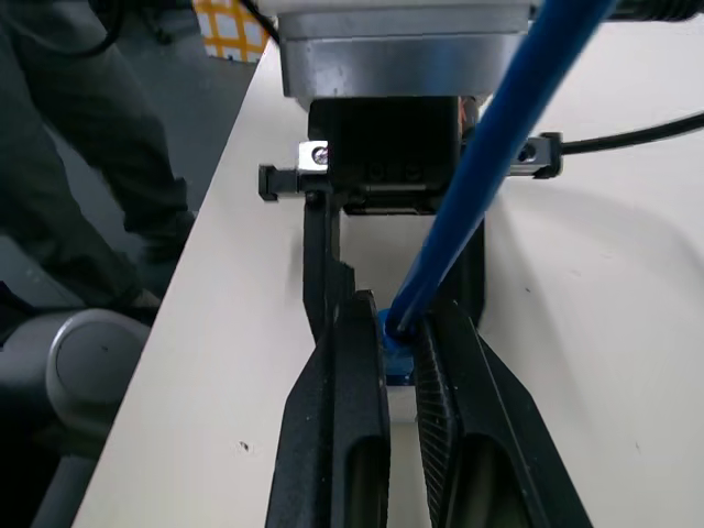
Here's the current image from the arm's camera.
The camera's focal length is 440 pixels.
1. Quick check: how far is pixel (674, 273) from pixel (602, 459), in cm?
~9.0 cm.
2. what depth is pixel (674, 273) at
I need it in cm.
~17.8 cm.
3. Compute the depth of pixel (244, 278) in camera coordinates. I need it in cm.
~18.3 cm.
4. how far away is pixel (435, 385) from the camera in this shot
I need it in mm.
~70 mm.
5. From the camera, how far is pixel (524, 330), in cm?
~16.5 cm.
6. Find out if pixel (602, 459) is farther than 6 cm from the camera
Yes.
